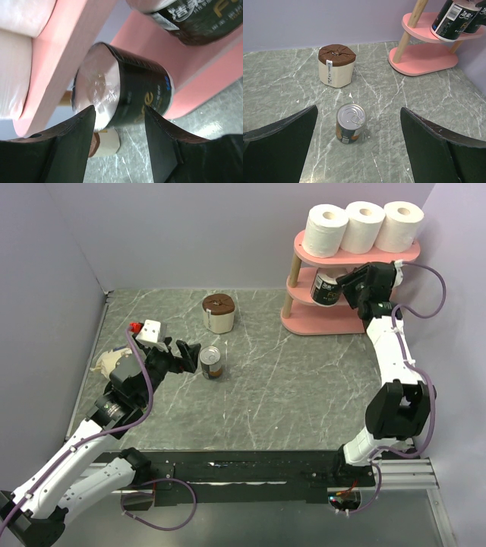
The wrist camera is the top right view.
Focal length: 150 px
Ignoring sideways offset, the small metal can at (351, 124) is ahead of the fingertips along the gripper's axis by 8.8cm.
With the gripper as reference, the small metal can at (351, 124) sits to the left.
